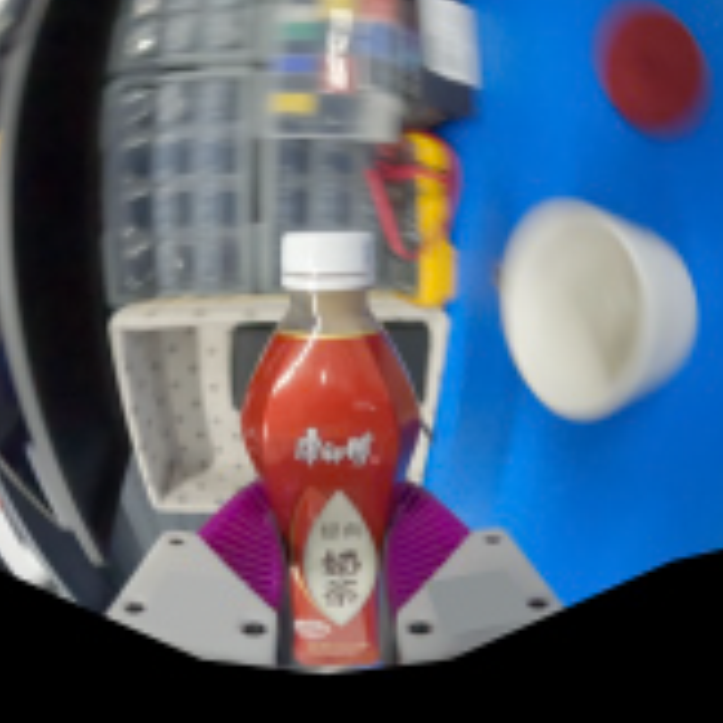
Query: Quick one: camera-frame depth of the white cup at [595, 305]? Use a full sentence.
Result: Along the camera's viewing axis, the white cup at [595, 305] is 17.9cm out.
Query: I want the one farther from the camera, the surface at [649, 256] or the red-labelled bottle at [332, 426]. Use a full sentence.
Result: As for the surface at [649, 256] and the red-labelled bottle at [332, 426], the farther away is the surface at [649, 256].
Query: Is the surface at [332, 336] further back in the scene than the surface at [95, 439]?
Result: No.
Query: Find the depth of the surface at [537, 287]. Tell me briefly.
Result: The scene depth at the surface at [537, 287] is 18.5cm.
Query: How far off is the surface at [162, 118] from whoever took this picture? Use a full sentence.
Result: The camera sees the surface at [162, 118] at a depth of 33.0cm.
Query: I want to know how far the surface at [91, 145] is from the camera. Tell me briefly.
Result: The scene depth at the surface at [91, 145] is 37.9cm.
